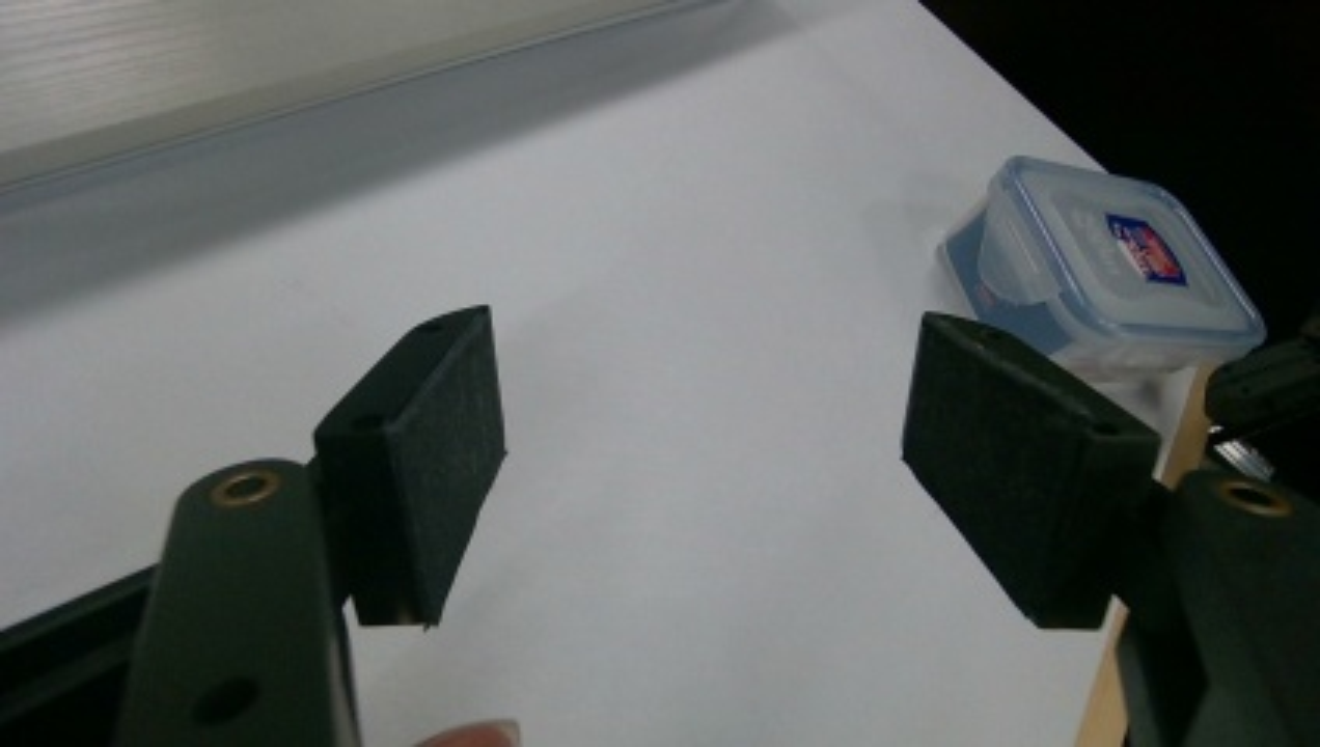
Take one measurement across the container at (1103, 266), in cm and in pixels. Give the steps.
Real span ≈ 12.2 cm
Opposite edges: (980, 203), (1243, 351)
Span in the image = √((1243 − 980)² + (351 − 203)²) = 302 px
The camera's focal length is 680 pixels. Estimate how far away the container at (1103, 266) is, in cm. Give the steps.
Distance = focal length × real span ÷ span in the image = 680 × 12.2 ÷ 302 = 27.5 cm
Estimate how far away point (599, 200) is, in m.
0.254
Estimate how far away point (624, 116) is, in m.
0.284
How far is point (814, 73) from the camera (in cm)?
36.3
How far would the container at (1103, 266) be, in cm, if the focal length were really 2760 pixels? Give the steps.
Distance = focal length × real span ÷ span in the image = 2760 × 12.2 ÷ 302 = 111.5 cm
